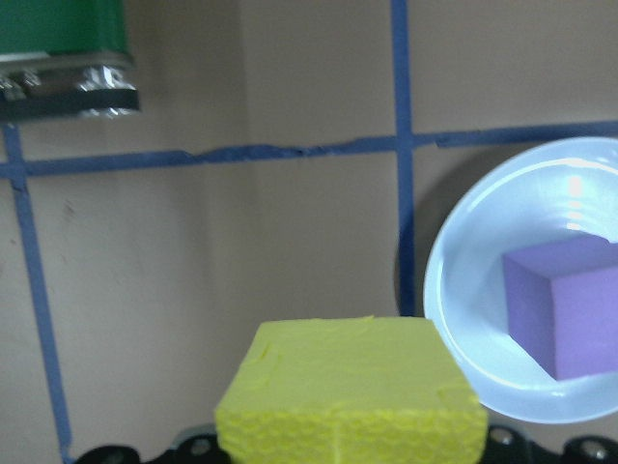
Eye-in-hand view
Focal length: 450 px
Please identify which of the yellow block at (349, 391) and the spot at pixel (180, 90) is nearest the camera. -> the yellow block at (349, 391)
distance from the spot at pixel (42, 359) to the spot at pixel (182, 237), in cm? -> approx. 13.3 centimeters
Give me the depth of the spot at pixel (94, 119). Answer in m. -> approx. 0.275 meters
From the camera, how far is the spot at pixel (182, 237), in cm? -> approx. 29.0 centimeters
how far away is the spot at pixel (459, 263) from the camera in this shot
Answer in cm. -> approx. 29.2 centimeters
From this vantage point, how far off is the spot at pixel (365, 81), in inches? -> approx. 10.7 inches
